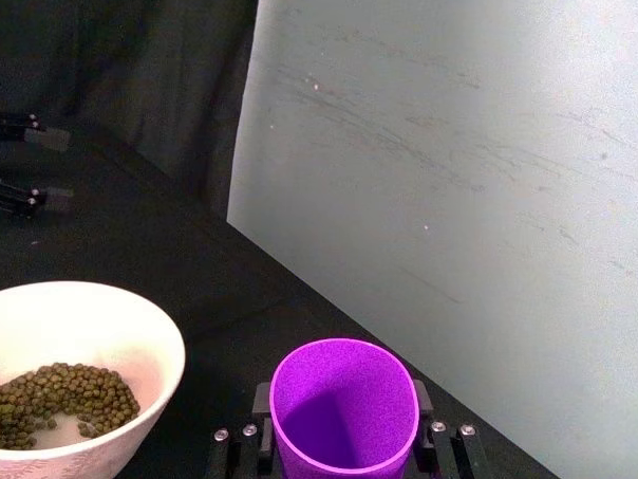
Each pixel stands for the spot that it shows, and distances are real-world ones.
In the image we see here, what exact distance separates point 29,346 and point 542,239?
0.63m

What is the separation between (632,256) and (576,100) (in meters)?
0.22

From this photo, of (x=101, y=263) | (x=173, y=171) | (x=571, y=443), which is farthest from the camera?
(x=173, y=171)

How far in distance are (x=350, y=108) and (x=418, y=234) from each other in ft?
0.87

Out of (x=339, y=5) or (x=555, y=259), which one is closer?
(x=555, y=259)

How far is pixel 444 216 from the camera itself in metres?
0.71

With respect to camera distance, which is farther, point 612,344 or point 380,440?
point 612,344

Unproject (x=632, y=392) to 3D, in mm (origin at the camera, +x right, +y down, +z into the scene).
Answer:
(438, 215, 583)

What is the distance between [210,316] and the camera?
417 millimetres

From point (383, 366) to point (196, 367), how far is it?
0.25 meters

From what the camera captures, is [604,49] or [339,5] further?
[339,5]

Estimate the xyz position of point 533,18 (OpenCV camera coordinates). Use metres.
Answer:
(0.298, -0.306, 0.581)

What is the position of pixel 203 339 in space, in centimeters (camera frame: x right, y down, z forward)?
(-10.9, 9.5, 38.8)

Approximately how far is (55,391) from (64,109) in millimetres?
670

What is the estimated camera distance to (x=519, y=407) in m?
0.68

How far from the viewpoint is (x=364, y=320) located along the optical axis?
2.777 feet

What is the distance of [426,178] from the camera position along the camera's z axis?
713mm

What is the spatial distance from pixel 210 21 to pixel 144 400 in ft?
2.48

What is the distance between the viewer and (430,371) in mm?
776

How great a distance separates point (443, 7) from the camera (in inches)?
25.66

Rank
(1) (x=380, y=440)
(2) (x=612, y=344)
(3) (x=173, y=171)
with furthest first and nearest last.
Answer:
(3) (x=173, y=171), (2) (x=612, y=344), (1) (x=380, y=440)

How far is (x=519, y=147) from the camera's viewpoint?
2.026ft

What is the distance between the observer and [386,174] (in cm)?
75.8
